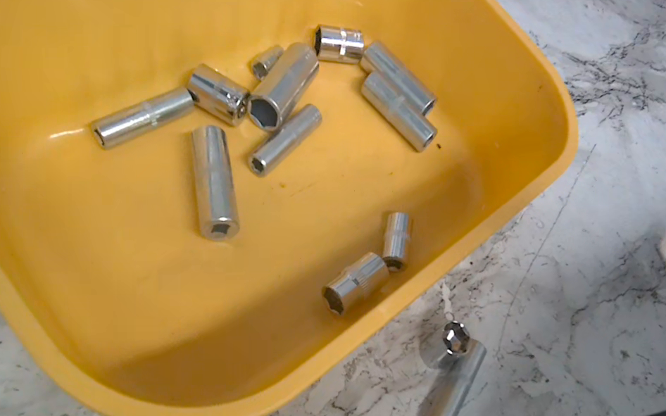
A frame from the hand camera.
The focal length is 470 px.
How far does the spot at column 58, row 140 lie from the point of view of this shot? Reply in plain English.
0.203 m.
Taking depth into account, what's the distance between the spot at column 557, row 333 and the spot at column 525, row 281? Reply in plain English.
About 0.029 m.
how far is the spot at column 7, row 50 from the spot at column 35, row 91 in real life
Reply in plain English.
Roughly 0.019 m.
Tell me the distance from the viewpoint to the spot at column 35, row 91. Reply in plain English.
Somewhere near 0.189 m.
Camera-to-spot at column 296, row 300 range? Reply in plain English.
It's roughly 0.201 m from the lens.
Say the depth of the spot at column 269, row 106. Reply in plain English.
Around 0.232 m.
